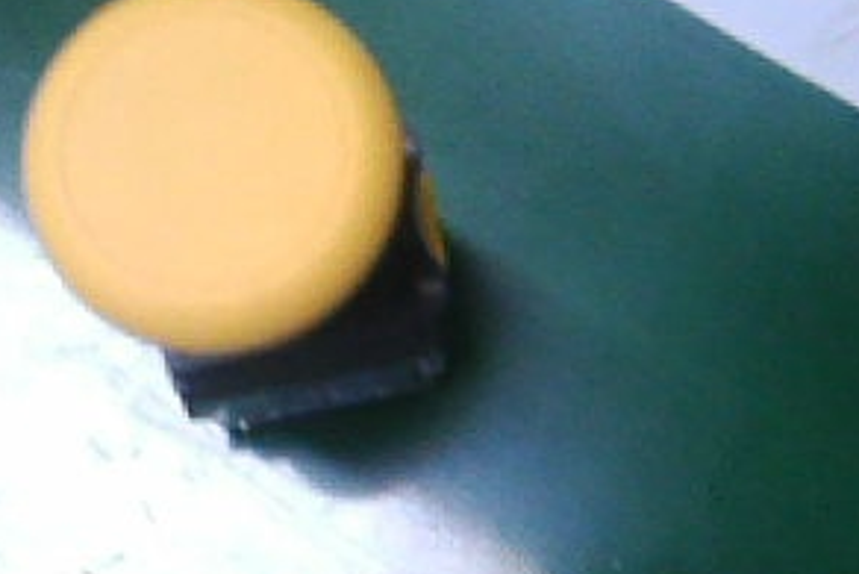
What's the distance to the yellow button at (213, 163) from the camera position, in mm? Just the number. 141
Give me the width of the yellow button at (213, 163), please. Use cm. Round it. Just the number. 4
